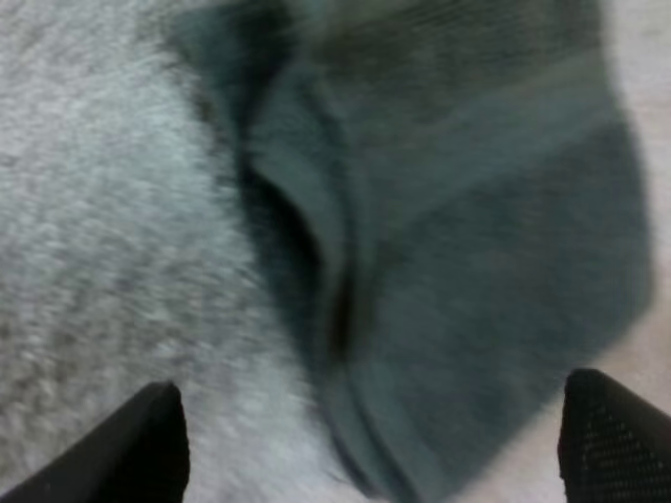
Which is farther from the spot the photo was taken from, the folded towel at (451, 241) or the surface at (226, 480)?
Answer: The folded towel at (451, 241).
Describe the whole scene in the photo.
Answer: A blurry close-up shows a dark grey-green cloth with folds along one side. It lies between a mottled grey surface on the left and a paler surface on the right. Two dark, rounded gripper tips show at the bottom corners.
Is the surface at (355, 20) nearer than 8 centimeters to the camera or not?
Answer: No.
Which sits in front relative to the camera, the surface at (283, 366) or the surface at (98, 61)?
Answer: The surface at (98, 61).
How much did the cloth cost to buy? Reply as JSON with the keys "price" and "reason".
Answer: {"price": null, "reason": "The photo can't show what the cloth cost."}
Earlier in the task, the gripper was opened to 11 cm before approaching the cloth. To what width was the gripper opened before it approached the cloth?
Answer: The gripper was opened to 11 cm.
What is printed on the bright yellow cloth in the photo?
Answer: The cloth is dark grey-green, not yellow.
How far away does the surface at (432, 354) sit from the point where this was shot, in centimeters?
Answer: About 19.1 centimeters.
